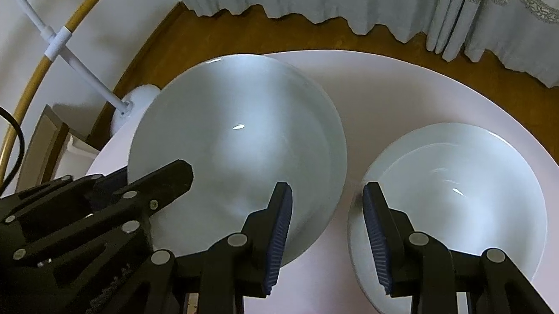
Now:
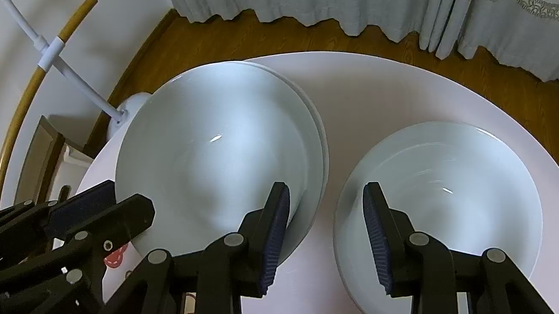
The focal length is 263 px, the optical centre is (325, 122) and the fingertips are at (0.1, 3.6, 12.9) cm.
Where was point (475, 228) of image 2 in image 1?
[482, 229]
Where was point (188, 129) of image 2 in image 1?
[204, 121]
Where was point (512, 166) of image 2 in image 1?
[519, 169]
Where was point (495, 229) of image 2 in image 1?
[501, 231]
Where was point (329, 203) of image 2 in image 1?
[347, 199]
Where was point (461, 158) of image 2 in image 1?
[472, 159]
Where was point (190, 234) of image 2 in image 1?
[209, 224]
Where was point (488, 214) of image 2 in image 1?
[495, 215]
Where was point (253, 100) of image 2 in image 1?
[270, 94]
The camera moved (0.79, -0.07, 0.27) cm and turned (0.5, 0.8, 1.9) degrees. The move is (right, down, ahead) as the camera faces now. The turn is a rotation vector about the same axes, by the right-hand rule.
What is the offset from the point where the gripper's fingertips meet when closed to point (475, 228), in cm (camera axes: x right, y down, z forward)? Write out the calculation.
Same point in image 1: (482, 229)
Lens distortion: too large to triangulate
Depth by eye ~ 13.0 cm
Right of the camera ~ 9.1 cm
Down from the camera ~ 6.4 cm
From the fingertips = (right, down, depth) - fingertips = (9.1, 6.4, 13.0) - (0.1, 3.6, 12.9) = (9.0, 2.8, 0.1) cm
Between the fingers? no
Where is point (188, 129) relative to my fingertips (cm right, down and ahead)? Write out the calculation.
Same point in image 1: (204, 121)
Lens distortion: too large to triangulate
Depth by eye ~ 14.3 cm
Right of the camera ~ -8.2 cm
Down from the camera ~ 0.4 cm
From the fingertips = (right, down, depth) - fingertips = (-8.2, 0.4, 14.3) - (0.1, 3.6, 12.9) = (-8.3, -3.2, 1.4) cm
Between the fingers? no
